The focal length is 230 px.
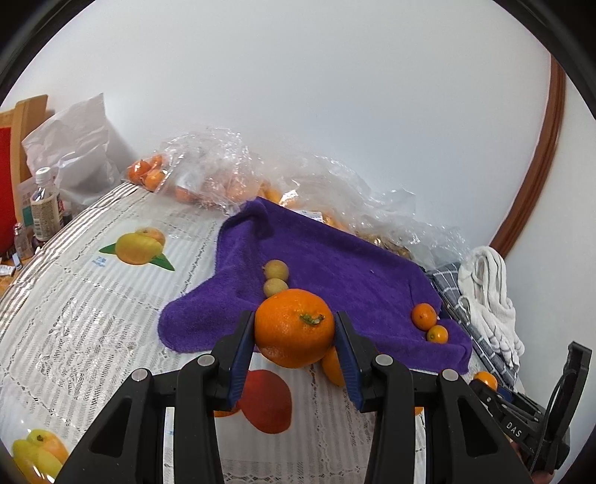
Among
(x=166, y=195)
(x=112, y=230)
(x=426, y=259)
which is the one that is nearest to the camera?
(x=112, y=230)

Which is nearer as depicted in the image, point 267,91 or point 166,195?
point 166,195

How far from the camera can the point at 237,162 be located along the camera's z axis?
1.070ft

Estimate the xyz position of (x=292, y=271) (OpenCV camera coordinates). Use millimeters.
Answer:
(-3, 16, 277)

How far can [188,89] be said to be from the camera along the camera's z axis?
0.316 m

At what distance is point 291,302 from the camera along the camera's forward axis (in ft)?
0.350

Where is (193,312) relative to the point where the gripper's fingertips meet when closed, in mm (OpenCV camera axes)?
(-73, 4, 21)

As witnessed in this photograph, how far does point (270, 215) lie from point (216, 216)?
78 millimetres

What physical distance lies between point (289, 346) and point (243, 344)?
21mm

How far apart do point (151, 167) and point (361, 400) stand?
1.274ft

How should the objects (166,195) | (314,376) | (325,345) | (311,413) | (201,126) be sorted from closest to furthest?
(325,345)
(311,413)
(314,376)
(166,195)
(201,126)

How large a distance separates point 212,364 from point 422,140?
0.528 metres

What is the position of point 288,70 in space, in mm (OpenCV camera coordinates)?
(-11, -344, 315)

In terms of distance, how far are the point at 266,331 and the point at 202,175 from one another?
27.8 cm

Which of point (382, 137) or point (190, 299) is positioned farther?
point (382, 137)

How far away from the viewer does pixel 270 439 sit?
11.9 centimetres

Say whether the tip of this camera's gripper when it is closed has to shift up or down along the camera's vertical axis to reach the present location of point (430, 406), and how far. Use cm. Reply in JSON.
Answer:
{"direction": "down", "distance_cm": 2.0}

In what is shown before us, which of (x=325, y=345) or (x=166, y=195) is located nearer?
(x=325, y=345)

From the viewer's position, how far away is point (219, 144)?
1.017 feet

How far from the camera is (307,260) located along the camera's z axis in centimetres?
31.4

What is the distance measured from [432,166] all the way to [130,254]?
0.571 meters

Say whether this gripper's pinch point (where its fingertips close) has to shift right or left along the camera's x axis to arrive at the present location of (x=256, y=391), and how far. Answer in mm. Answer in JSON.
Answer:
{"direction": "left", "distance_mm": 27}

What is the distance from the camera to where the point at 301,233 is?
1.144 feet

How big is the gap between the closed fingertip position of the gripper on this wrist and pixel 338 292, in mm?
161

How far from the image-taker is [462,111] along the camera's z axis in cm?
34.0

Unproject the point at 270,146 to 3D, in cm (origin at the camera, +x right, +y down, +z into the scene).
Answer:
(-4.6, -21.2, 39.6)

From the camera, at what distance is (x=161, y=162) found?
11.57 inches
